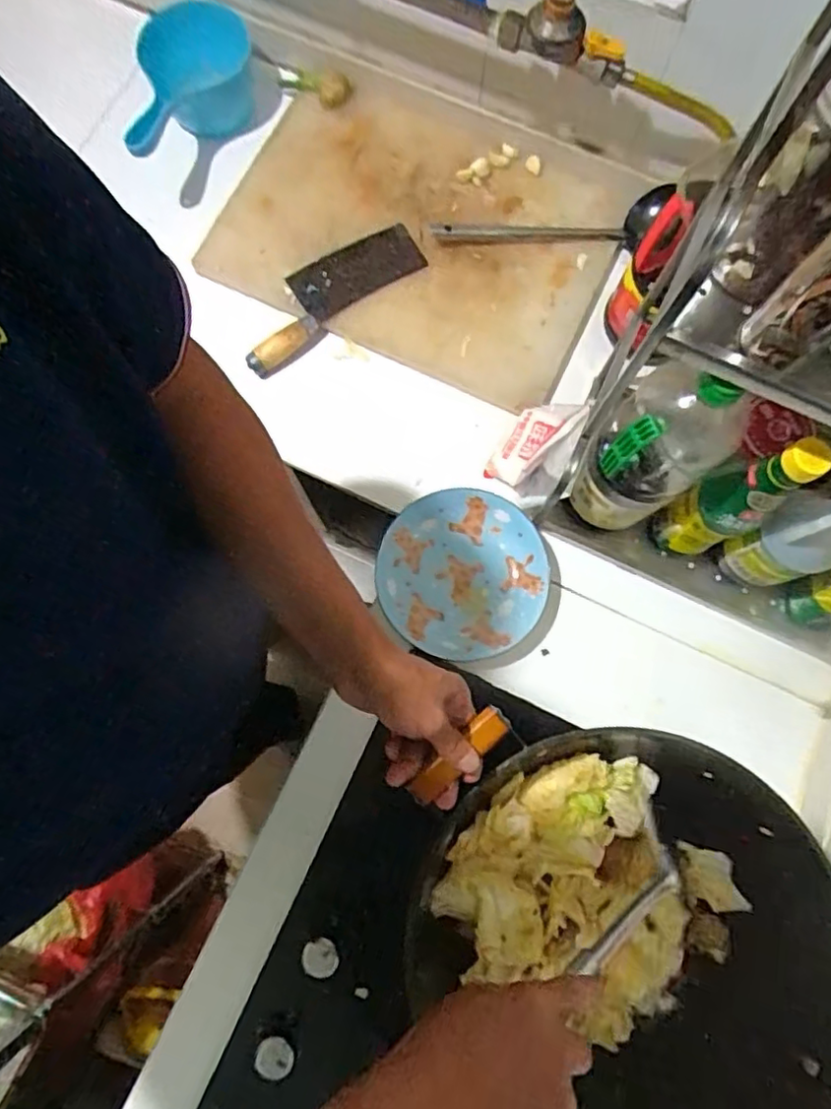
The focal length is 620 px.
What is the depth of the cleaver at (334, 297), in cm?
81.0
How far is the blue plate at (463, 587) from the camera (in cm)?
73.9
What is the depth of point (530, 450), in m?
0.66
